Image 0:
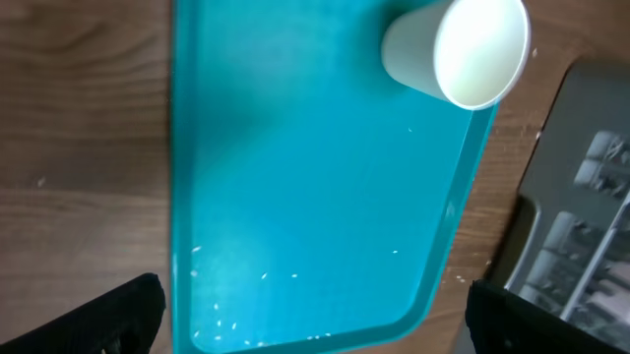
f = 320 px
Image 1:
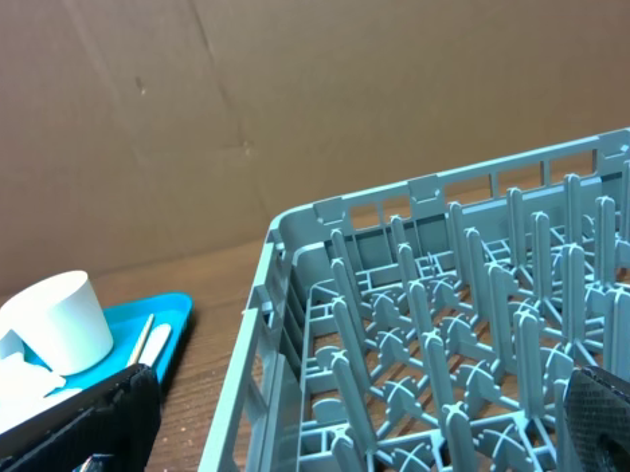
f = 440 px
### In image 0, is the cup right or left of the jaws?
right

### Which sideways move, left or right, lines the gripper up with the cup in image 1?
left

